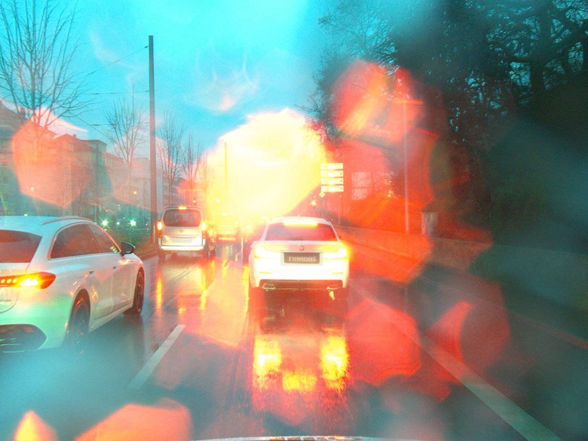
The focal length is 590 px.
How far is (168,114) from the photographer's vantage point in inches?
1372

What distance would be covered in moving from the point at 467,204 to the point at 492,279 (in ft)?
16.6

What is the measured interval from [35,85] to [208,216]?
733cm

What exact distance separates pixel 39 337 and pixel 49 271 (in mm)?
659

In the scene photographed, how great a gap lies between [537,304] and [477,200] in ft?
22.8

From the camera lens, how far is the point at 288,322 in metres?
9.93

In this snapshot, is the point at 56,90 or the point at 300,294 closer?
the point at 300,294

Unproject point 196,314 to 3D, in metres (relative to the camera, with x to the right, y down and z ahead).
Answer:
(-3.30, 3.02, 20.10)

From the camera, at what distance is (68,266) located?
19.5ft

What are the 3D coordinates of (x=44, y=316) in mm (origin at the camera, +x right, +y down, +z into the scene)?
(-2214, 817, 5238)

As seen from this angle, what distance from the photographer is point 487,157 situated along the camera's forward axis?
17247 millimetres

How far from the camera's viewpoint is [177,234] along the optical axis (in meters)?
20.2

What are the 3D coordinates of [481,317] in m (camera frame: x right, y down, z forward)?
(4.27, 2.12, 13.60)

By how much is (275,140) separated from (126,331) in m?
39.6

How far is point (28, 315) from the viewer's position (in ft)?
17.0

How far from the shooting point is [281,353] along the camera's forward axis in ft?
32.4

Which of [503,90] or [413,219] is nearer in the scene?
[503,90]

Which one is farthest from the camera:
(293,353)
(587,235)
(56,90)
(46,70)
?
(46,70)

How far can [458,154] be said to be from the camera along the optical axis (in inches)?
690

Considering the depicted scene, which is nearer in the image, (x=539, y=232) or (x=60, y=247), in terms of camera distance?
(x=60, y=247)

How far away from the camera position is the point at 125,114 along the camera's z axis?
24737mm

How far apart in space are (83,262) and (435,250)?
492 inches

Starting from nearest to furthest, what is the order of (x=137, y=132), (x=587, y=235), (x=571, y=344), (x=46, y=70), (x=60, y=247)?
1. (x=60, y=247)
2. (x=571, y=344)
3. (x=587, y=235)
4. (x=46, y=70)
5. (x=137, y=132)
